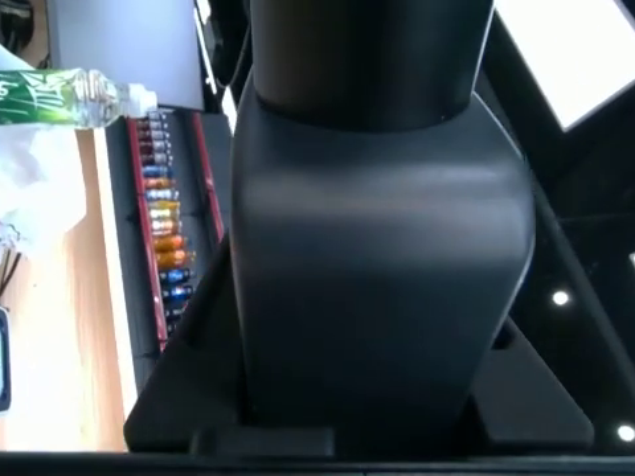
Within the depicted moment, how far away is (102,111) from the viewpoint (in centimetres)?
48.1

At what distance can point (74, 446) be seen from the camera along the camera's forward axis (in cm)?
62.5

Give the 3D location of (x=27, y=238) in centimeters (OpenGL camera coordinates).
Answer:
(-30.0, -0.1, -43.8)

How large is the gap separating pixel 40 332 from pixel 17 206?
1.224 ft

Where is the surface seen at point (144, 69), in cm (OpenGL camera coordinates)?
(-35.8, 35.1, -89.0)

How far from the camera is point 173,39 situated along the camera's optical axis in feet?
3.12

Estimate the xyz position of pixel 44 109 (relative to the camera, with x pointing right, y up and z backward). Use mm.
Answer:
(-295, 140, -458)

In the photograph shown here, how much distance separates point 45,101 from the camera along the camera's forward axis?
45.6cm

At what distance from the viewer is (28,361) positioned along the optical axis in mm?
658

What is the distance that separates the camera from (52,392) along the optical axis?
0.65m

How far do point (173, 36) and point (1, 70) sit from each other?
1.890ft

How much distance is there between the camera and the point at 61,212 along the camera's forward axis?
57.0 centimetres

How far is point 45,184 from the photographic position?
1.873ft

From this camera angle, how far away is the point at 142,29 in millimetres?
912
